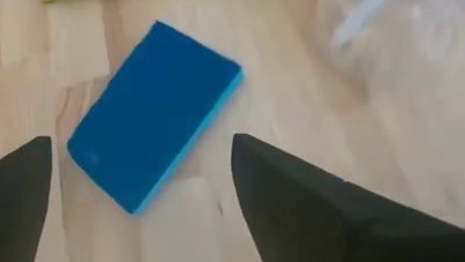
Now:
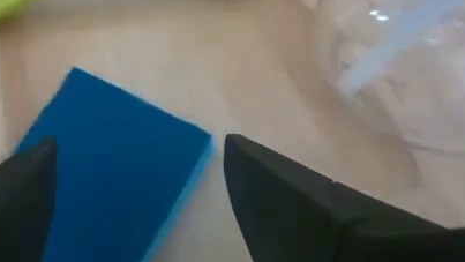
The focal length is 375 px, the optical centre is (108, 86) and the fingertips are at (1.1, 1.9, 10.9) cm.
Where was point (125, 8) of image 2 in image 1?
out of view
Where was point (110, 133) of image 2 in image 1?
[178, 62]
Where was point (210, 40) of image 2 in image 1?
[250, 7]
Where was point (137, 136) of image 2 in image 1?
[195, 65]
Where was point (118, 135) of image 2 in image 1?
[183, 64]
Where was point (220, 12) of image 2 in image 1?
out of view
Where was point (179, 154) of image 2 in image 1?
[218, 77]
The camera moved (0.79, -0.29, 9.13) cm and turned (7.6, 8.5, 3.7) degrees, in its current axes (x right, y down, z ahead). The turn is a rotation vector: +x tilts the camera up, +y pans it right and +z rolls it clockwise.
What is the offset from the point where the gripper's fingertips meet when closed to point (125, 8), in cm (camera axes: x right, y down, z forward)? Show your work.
Match in image 1: out of view, so can't triangulate
Depth by eye: about 17.7 cm
Right of the camera = (x - centre x) * depth / focal length = (125 - 108) * 17.7 / 375 = 0.8 cm
Down from the camera = (y - centre y) * depth / focal length = (8 - 86) * 17.7 / 375 = -3.7 cm
Offset = (right, down, depth) - fingertips = (0.8, -3.7, 17.7) - (1.1, 1.9, 10.9) = (-0.3, -5.6, 6.8) cm
Between the fingers? no
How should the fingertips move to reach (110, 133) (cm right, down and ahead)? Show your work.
Match in image 1: (178, 62)
Lens distortion: small
Corrected for the turn = (178, 62) rotated by (-7.6, -8.5, -3.7) degrees = (121, 109)
Parallax in y = 109 - 133 = -24 px
Pixels from centre = 109 - 86 = 23 px
Depth = (focal length * move down - pixels from centre * move ahead) / parallax = (375 * (-0.29) - 23 * 9.13) / (-24) = (-108.75 - 209.99) / (-24) = -318.74 / (-24) = 13.3 cm
Right of the camera = (x - centre x) * depth / focal length = (110 - 108) * 13.3 / 375 = 0.1 cm
Down from the camera = (y - centre y) * depth / focal length = (133 - 86) * 13.3 / 375 = 1.7 cm
Offset = (right, down, depth) - fingertips = (0.1, 1.7, 13.3) - (1.1, 1.9, 10.9) = (-1.0, -0.2, 2.4) cm
Between the fingers? no
